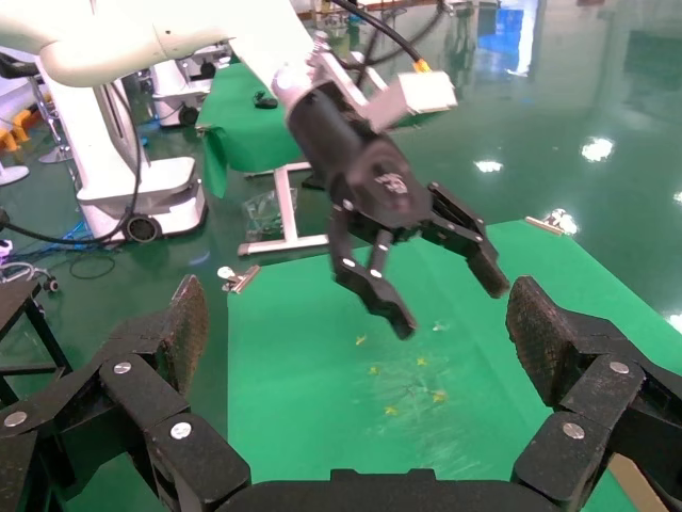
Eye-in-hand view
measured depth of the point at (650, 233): 182.5 centimeters
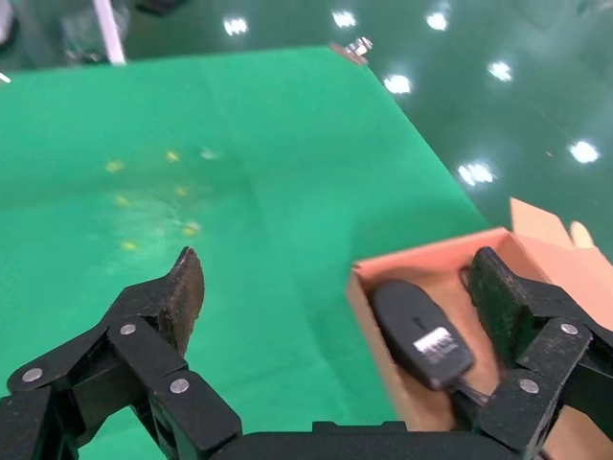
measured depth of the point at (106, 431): 31.5 centimeters
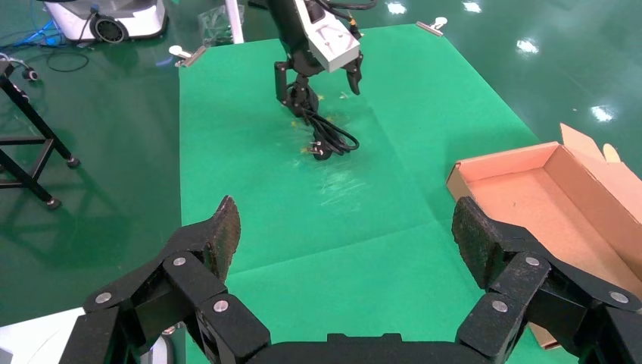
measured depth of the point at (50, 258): 120.6 centimeters
